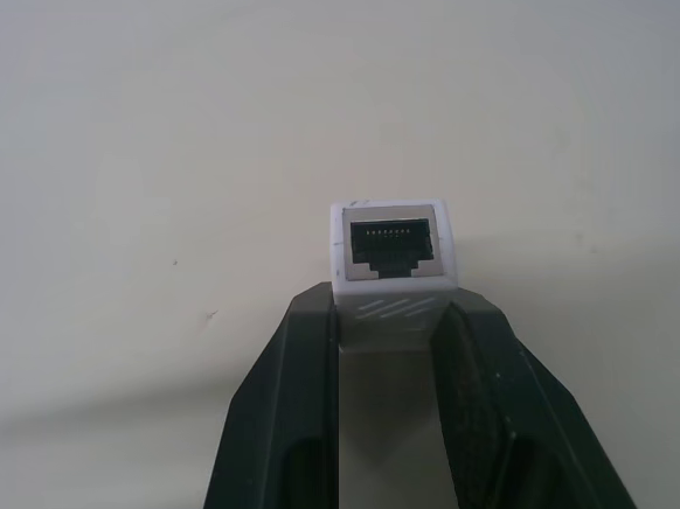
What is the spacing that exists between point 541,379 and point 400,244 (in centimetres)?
3.3

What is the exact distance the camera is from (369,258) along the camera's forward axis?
0.085 m

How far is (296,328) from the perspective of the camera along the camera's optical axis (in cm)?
7.5

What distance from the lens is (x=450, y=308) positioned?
0.274 ft

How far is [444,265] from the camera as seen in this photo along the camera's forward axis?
0.273 ft

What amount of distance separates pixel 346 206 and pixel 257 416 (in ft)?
0.151

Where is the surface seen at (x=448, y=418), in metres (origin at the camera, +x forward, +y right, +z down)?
(0.083, 0.020, 0.030)

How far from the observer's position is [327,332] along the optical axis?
0.248 feet

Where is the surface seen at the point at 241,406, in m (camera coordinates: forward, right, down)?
(0.064, -0.014, 0.021)

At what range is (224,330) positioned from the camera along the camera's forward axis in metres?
0.117

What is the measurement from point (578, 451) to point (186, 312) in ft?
0.310

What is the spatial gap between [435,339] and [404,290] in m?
0.016

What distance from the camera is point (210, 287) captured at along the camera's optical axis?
12.4cm

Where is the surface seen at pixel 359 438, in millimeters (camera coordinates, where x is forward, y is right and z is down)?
(94, 4, 38)

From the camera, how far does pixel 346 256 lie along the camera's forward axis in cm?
8.6

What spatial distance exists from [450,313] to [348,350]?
0.026m

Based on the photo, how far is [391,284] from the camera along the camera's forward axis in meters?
0.083
